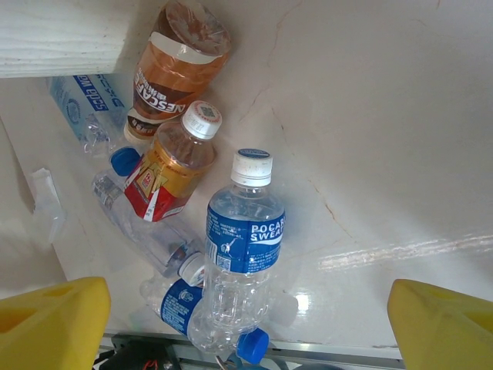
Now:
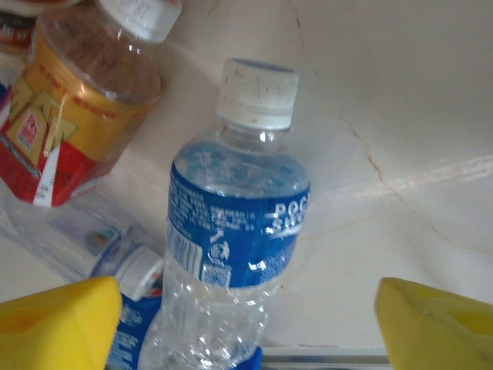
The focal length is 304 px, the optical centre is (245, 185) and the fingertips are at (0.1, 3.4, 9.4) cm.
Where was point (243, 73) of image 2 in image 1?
[239, 159]
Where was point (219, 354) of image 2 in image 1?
[229, 318]
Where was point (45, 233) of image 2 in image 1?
[147, 238]
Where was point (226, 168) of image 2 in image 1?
[233, 205]
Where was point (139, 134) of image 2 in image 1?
[203, 183]
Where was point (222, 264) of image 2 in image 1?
[226, 255]
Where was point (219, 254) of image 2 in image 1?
[224, 250]
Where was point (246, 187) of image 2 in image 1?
[239, 214]
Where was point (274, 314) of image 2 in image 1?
[279, 312]
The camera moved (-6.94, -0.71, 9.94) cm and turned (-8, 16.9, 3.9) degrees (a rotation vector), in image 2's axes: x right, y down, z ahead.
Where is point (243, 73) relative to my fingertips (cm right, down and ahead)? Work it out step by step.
Match in image 1: (239, 159)
Lens distortion: small
With the camera's turn undone = (239, 159) rotated by (8, -16.9, -3.9) degrees = (141, 116)
Parallax in x = 141 - 243 = -102 px
Pixels from centre = 141 - 245 = -104 px
Depth = (focal length × move right - pixels from centre × move ahead) / parallax = (304 × (-6.94) - (-104) × 9.94) / (-102) = (-2109.76 - (-1033.76)) / (-102) = -1076 / (-102) = 10.5 cm
Right of the camera = (x - centre x) × depth / focal length = (243 - 245) × 10.5 / 304 = -0.1 cm
Down from the camera = (y - centre y) × depth / focal length = (73 - 185) × 10.5 / 304 = -3.9 cm
From the fingertips = (right, down, depth) - fingertips = (-0.1, -3.9, 10.5) - (0.1, 3.4, 9.4) = (-0.2, -7.3, 1.1) cm
Between the fingers? no
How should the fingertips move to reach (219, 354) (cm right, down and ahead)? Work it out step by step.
Match in image 1: (229, 318)
Lens distortion: small
With the camera's turn undone = (229, 318) rotated by (8, -16.9, -3.9) degrees = (146, 279)
Parallax in y = 279 - 354 = -75 px
Pixels from centre = 279 - 185 = 94 px
Depth = (focal length × move down - pixels from centre × move ahead) / parallax = (304 × (-0.71) - 94 × 9.94) / (-75) = (-215.84 - 934.36) / (-75) = -1150.2 / (-75) = 15.3 cm
Right of the camera = (x - centre x) × depth / focal length = (219 - 245) × 15.3 / 304 = -1.3 cm
Down from the camera = (y - centre y) × depth / focal length = (354 - 185) × 15.3 / 304 = 8.5 cm
From the fingertips = (right, down, depth) - fingertips = (-1.3, 8.5, 15.3) - (0.1, 3.4, 9.4) = (-1.4, 5.1, 5.9) cm
Between the fingers? no
